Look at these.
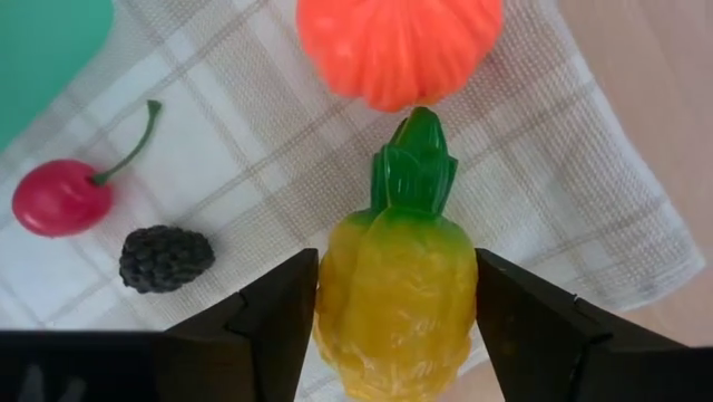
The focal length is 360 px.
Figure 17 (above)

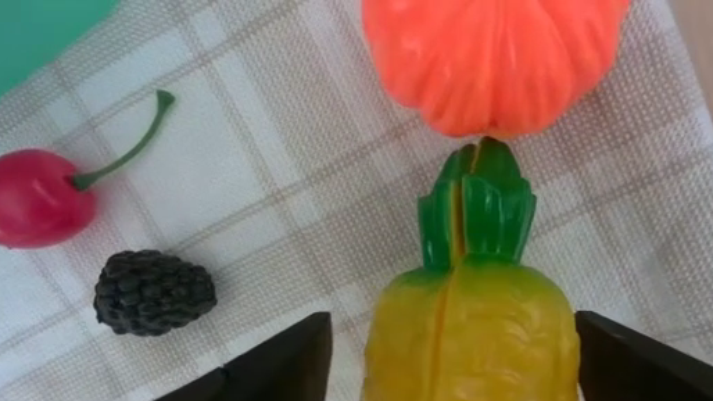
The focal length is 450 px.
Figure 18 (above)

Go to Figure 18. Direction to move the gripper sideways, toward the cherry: left.
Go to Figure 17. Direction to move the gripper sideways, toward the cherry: left.
